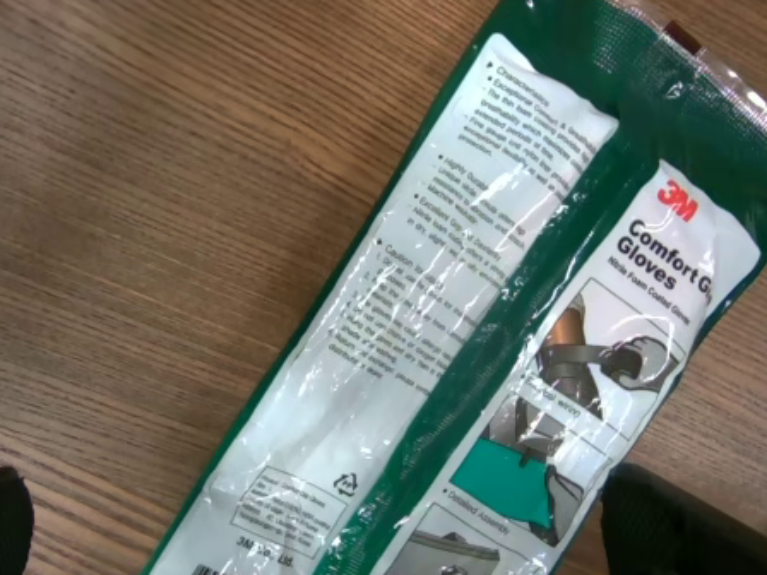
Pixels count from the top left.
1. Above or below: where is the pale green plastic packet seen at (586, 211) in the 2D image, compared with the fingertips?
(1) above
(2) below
1
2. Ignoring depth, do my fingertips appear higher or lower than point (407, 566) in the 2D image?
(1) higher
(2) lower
1
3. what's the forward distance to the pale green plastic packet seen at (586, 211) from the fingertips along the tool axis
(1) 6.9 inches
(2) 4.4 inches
2
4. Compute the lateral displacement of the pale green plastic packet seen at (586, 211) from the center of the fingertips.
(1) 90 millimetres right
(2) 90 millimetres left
1
